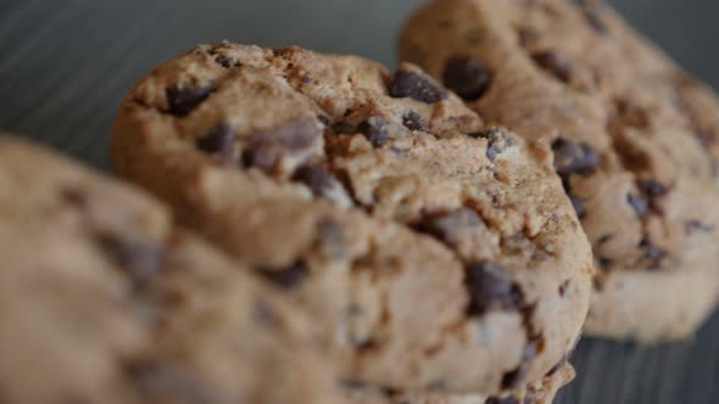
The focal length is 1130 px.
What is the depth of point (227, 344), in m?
0.110
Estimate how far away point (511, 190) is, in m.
0.149
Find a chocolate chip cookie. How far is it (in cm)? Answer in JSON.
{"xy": [368, 211], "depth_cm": 13.3}
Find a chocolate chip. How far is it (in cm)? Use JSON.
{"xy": [282, 142], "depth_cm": 13.2}
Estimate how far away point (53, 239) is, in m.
0.107
